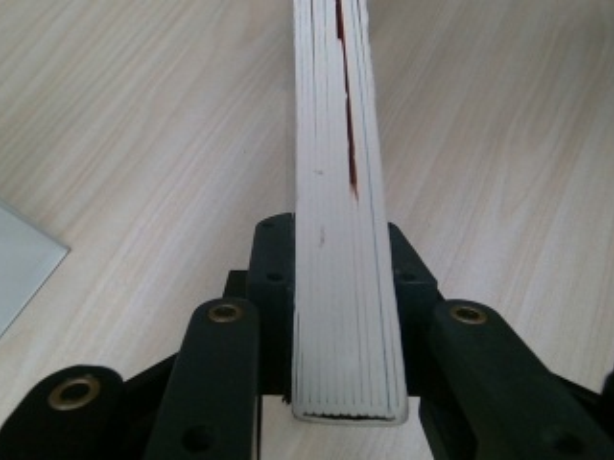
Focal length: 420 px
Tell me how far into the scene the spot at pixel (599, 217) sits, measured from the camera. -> Around 8.7 in.
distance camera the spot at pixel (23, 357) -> Estimated at 7.2 in.
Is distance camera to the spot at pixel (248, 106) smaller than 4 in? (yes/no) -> No.
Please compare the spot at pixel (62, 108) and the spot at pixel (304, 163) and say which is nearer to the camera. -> The spot at pixel (304, 163) is nearer.
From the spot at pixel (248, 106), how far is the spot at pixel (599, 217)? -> That's roughly 7.8 in.
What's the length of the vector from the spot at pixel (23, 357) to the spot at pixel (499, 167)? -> Estimated: 10.0 in.
